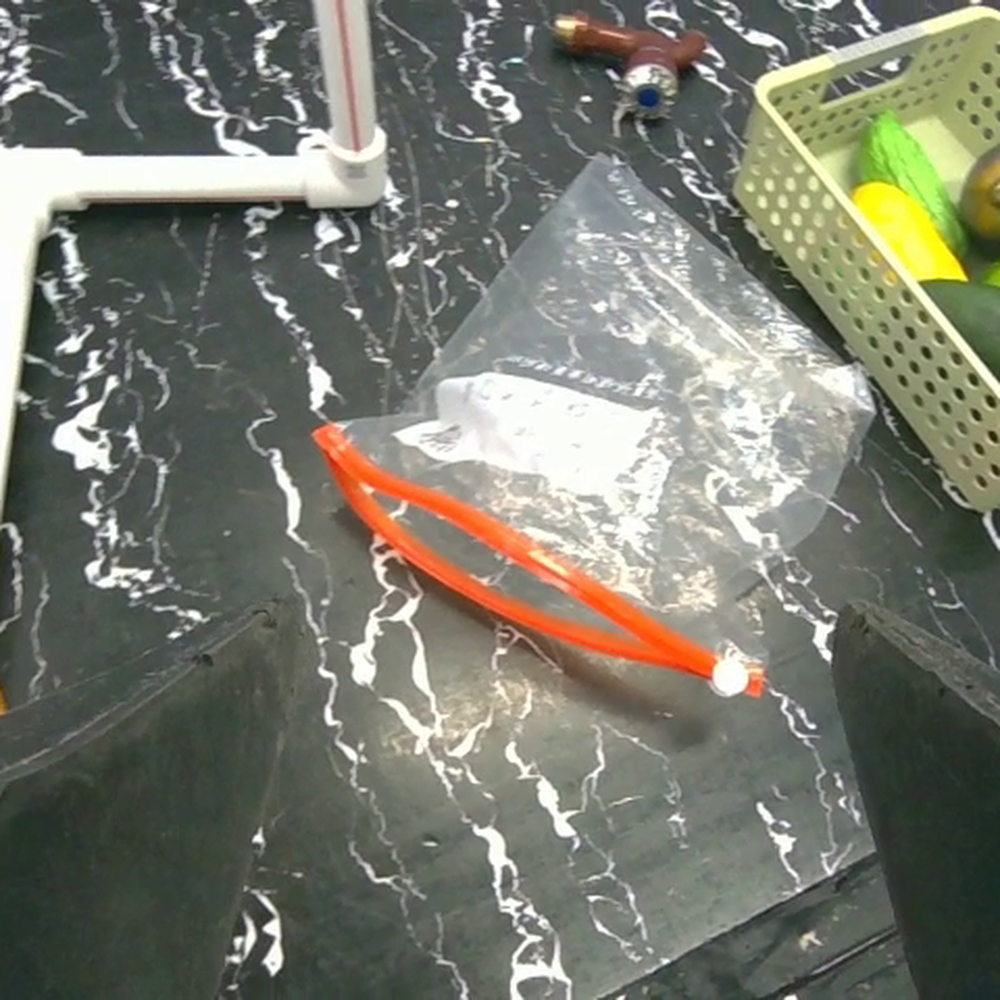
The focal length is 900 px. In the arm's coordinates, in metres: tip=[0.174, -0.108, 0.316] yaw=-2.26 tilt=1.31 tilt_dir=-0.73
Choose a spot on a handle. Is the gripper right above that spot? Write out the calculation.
Handle: at (657, 646)
Where the gripper would land: (480, 813)
Error right in the picture ≈ 0.073 m
Error up in the picture ≈ 0.067 m
Picture right, in the arm's axes = (cos(yaw), sin(yaw)) = (cos(-2.26), sin(-2.26)) = (-0.636, -0.772)
Picture up, in the arm's axes = (-sin(yaw), cos(yaw)) = (0.772, -0.636)
Move = error right × picture right + error up × picture up = 0.073 × (-0.636, -0.772) + 0.067 × (0.772, -0.636) = (0.005, -0.099) m
Target = tip + move = (0.174, -0.108) + (0.005, -0.099) = (0.179, -0.207) m
Distance to move = √(0.005² + (-0.099)²) = 0.099 m
Lined up (within 0.02 m)? 0.099 ≥ 0.02, so no
